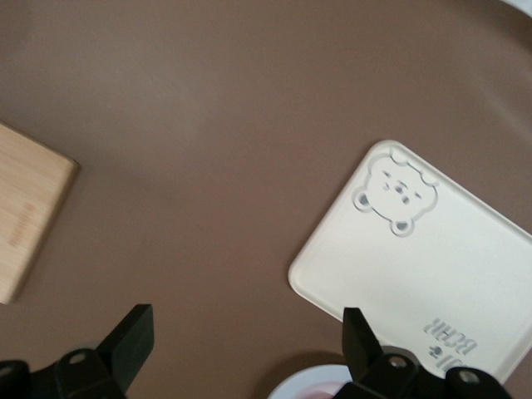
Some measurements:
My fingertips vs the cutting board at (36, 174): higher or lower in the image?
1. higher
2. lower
2
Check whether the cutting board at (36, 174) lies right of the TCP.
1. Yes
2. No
2
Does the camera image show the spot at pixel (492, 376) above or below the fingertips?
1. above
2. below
2
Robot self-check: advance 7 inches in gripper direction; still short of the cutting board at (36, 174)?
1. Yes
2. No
1
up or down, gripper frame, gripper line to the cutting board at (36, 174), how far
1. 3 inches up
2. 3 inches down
1
